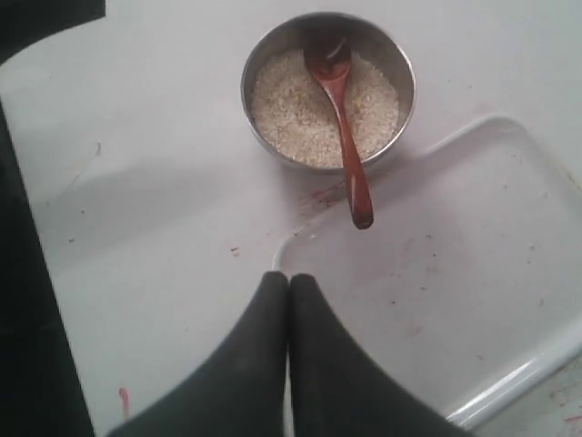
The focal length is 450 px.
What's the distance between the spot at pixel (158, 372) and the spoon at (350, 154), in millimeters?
229 millimeters
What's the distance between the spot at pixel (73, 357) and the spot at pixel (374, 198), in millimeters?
282 millimeters
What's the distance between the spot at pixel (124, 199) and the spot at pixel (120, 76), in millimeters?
128 millimeters
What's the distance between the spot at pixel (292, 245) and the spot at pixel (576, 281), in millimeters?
229 millimeters
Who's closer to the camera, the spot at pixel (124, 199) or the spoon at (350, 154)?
the spoon at (350, 154)
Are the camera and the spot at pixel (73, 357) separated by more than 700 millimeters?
nope
